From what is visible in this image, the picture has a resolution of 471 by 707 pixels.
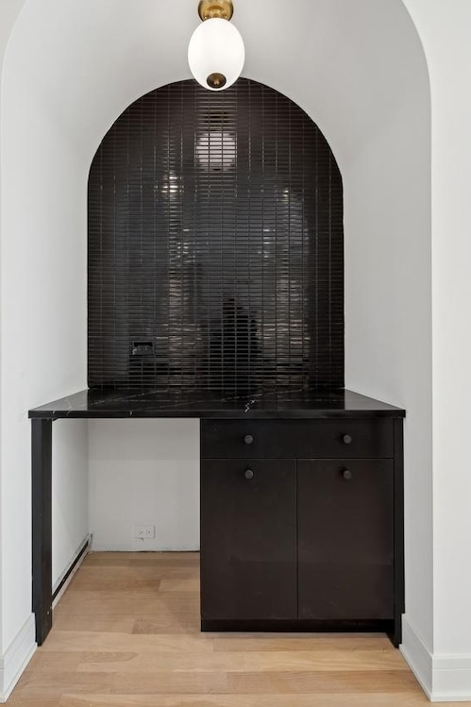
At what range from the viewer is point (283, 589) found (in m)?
2.09

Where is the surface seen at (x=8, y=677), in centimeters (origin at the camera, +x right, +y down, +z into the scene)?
(-74, 105, 177)

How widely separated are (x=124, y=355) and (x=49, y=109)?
1.22m

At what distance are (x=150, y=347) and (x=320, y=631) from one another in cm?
150

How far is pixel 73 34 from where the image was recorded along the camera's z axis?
1.97 m

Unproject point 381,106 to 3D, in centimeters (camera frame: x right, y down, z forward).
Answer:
(57, -97, 211)

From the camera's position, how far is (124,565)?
2.69 m

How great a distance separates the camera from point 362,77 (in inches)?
83.9

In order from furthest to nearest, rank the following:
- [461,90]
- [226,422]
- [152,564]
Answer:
[152,564] > [226,422] > [461,90]

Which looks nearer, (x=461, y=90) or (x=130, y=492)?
(x=461, y=90)

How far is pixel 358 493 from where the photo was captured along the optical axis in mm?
2074

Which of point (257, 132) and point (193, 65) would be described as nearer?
point (193, 65)

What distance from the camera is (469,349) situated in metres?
1.79

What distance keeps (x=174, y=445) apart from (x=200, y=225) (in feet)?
3.79

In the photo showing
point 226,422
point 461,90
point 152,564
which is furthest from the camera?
point 152,564

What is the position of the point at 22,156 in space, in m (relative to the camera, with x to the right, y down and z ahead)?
(-0.76, -0.71, 1.89)

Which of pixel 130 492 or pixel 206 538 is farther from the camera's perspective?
pixel 130 492

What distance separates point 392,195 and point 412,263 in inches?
13.8

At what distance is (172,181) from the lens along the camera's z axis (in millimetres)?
2780

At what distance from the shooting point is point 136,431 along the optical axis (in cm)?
282

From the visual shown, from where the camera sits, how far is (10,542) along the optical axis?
1830 millimetres

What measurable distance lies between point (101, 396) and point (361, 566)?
4.24 ft

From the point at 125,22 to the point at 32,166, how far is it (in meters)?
0.70
